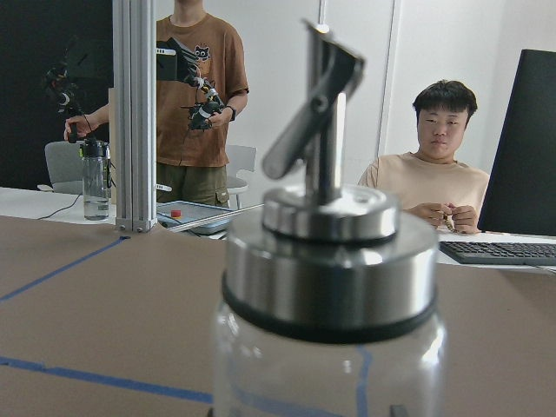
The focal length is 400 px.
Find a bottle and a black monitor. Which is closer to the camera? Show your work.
Bottle: at (95, 154), depth ≈ 115.8 cm
Black monitor: at (519, 199), depth ≈ 72.0 cm
Depths: 72.0 < 115.8
Closer: black monitor
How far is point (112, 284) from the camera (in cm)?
50.0
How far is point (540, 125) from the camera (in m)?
0.680
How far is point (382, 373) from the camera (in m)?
0.165
